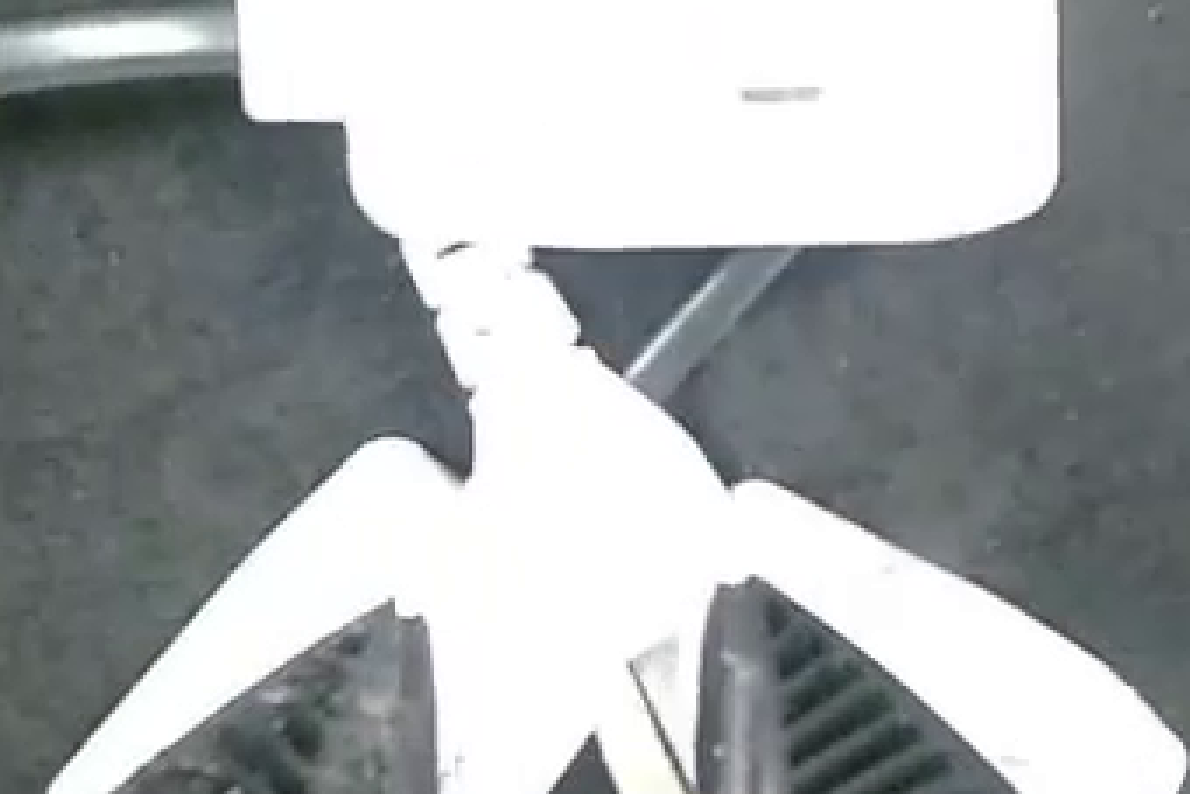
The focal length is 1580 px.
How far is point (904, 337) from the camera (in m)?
0.147
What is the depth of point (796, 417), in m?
0.148
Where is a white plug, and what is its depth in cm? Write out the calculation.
Pixel: (603, 22)
Opposite edges: (239, 19), (1055, 19)
Apparent span = 1055 - 239 = 816 px
Actual span: about 5.7 cm
Distance = focal length * actual span / apparent span = 1580 * 5.7 / 816 = 11.0 cm
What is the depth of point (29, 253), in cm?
13.0
